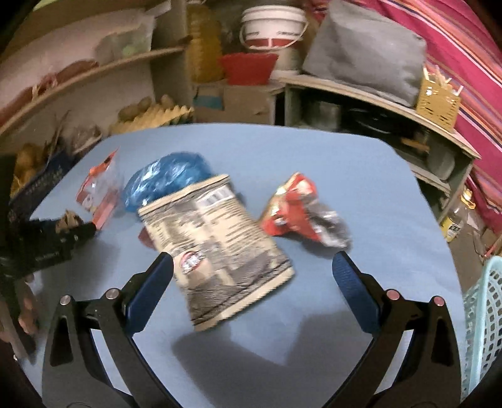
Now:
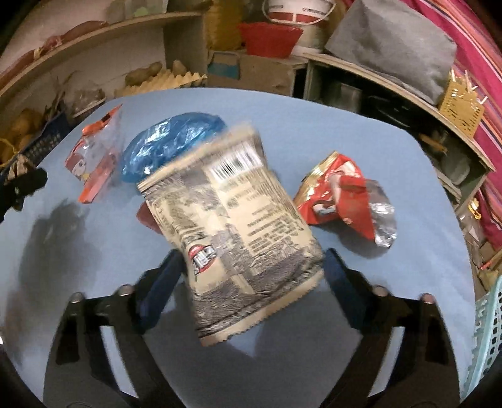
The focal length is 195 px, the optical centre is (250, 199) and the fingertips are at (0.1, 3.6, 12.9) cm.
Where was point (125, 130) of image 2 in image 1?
[124, 169]
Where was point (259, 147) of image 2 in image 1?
[231, 184]
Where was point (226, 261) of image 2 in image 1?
[212, 260]
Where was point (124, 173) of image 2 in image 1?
[126, 204]
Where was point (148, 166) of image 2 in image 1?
[145, 198]
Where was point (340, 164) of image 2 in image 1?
[296, 184]
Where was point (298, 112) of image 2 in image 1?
[272, 138]
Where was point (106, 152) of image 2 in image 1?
[109, 188]
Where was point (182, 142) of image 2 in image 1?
[169, 179]
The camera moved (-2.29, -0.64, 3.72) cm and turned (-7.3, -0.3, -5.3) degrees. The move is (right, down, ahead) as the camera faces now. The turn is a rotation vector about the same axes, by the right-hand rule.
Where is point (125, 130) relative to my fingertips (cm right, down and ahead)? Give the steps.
Same point in image 1: (124, 169)
Lens distortion: too large to triangulate
Estimated depth ~ 23.9 cm
Right of the camera ~ -19.1 cm
Down from the camera ~ -10.6 cm
From the fingertips = (right, down, depth) - fingertips = (-19.1, -10.6, 23.9) - (0.1, 3.6, 12.9) = (-19.2, -14.2, 11.0) cm
If I closed now, would that point be between the fingertips? no
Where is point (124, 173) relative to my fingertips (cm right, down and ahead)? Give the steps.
Same point in image 1: (126, 204)
Lens distortion: too large to triangulate
Estimated depth ~ 14.2 cm
Right of the camera ~ -11.0 cm
Down from the camera ~ -2.3 cm
From the fingertips = (right, down, depth) - fingertips = (-11.0, -2.3, 14.2) - (0.1, 3.6, 12.9) = (-11.1, -5.9, 1.3) cm
If I closed now, would that point be between the fingertips? no
